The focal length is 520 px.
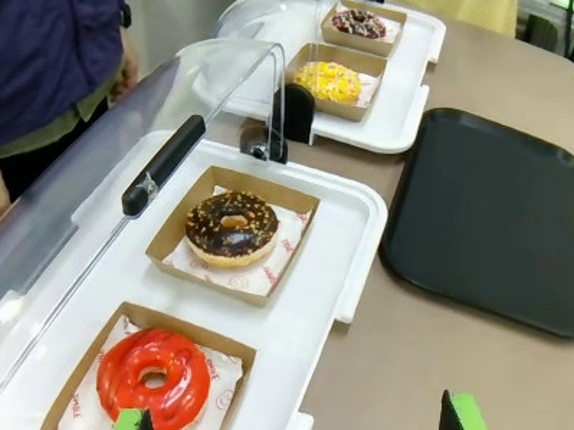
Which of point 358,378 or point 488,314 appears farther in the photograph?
point 488,314

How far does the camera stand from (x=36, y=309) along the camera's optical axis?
26.6 centimetres

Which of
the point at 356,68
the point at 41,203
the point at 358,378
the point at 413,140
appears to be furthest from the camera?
the point at 356,68

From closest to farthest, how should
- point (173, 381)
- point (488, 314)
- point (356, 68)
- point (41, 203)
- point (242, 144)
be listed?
point (41, 203) < point (173, 381) < point (488, 314) < point (242, 144) < point (356, 68)

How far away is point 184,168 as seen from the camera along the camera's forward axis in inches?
24.02

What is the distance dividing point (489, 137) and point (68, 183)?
597mm

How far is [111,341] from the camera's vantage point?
0.422 m

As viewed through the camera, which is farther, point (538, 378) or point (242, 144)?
point (242, 144)

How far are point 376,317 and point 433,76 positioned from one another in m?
0.493

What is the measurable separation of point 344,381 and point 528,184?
1.299 feet

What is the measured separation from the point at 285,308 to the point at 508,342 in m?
0.227

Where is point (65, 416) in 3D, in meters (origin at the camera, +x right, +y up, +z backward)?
(-0.180, -0.163, -0.377)

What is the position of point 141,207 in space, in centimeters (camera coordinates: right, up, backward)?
(-8.5, 0.5, -29.8)

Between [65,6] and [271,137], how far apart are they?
0.333 m

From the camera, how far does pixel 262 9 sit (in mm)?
593

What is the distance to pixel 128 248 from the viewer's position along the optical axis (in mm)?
519

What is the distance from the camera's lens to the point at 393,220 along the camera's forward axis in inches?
22.53

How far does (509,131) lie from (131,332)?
594 mm

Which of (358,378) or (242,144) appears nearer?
(358,378)

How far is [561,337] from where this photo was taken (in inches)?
19.16

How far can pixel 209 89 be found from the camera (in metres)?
0.425

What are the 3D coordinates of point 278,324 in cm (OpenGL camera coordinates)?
(-0.7, -10.0, -47.0)

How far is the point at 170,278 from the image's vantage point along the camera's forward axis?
0.497m
